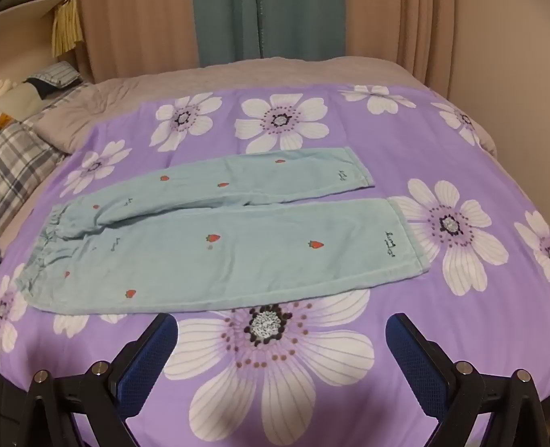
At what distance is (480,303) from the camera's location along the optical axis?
22.4 cm

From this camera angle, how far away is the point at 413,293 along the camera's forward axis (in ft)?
0.823

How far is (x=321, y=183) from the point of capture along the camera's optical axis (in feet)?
1.371

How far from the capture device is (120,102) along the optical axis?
35.24 inches

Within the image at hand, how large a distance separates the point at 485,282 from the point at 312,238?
0.262 meters

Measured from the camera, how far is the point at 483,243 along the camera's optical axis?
0.291 meters

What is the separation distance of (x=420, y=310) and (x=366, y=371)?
9.8 cm

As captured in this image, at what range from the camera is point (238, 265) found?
11.99 inches

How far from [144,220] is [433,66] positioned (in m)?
1.594

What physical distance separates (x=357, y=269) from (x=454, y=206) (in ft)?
0.817

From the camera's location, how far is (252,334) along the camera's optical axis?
235mm

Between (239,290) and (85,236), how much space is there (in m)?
0.339

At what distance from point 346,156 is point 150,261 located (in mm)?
403

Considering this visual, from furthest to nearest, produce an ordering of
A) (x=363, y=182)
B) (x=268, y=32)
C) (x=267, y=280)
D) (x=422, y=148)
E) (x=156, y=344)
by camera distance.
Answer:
(x=268, y=32) → (x=422, y=148) → (x=363, y=182) → (x=267, y=280) → (x=156, y=344)

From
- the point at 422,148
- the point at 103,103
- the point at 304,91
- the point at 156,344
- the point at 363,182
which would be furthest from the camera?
the point at 103,103

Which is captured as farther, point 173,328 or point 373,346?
point 373,346

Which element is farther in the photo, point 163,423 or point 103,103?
point 103,103

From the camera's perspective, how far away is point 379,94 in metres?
0.612

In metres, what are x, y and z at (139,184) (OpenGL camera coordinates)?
(-0.273, 0.083, -0.443)

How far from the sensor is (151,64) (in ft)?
3.662

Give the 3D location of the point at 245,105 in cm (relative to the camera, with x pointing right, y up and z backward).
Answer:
(-7.8, 30.7, -59.2)

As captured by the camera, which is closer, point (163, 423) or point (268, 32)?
point (163, 423)

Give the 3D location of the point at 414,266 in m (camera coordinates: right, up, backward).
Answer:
(0.173, -0.051, -0.271)
